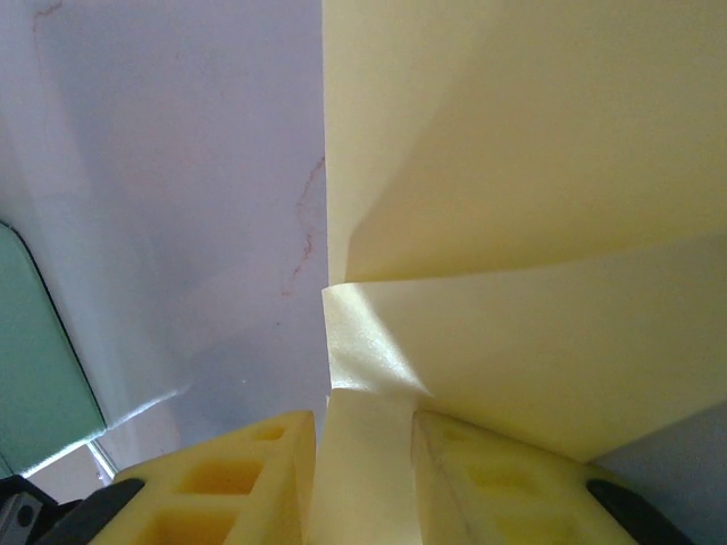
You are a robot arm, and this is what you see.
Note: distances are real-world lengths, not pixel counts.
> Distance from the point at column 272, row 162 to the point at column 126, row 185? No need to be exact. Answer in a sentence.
My estimate is 4 inches.
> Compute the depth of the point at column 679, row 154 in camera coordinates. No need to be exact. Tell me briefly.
Roughly 2 inches.
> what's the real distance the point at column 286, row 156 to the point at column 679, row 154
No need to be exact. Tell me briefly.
Roughly 3 inches.
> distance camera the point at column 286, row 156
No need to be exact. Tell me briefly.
4 inches or so.
